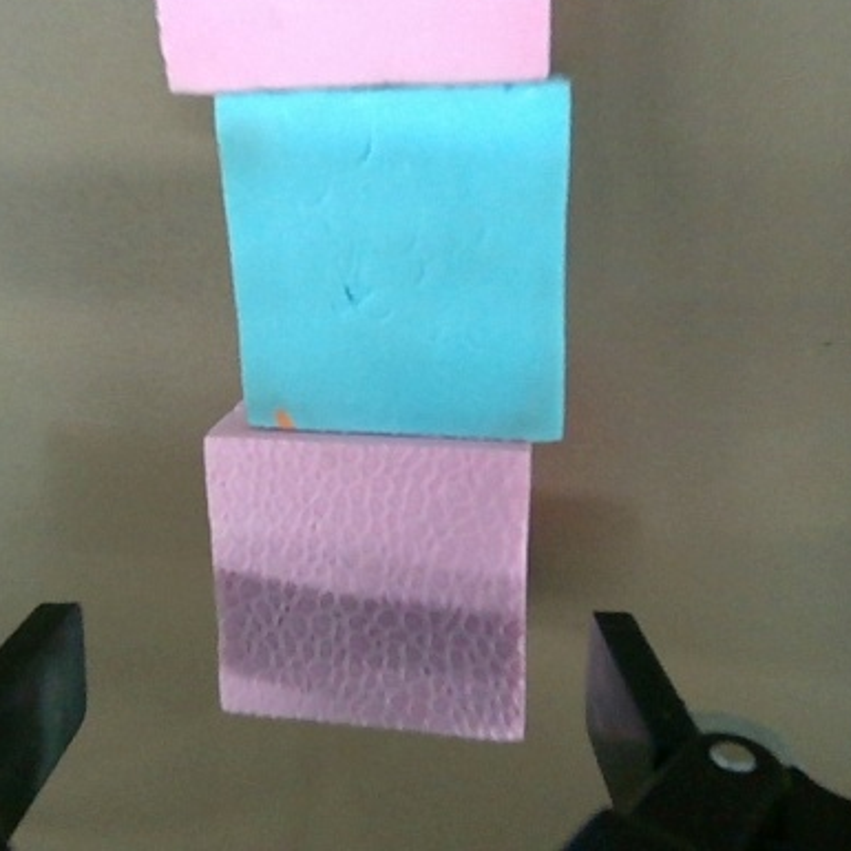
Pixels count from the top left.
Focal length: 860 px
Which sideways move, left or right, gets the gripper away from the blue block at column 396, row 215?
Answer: Left
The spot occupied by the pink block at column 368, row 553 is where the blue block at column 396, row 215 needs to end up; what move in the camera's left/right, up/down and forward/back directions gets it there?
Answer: 0.5 centimetres to the left, 6.0 centimetres down, 1.7 centimetres forward
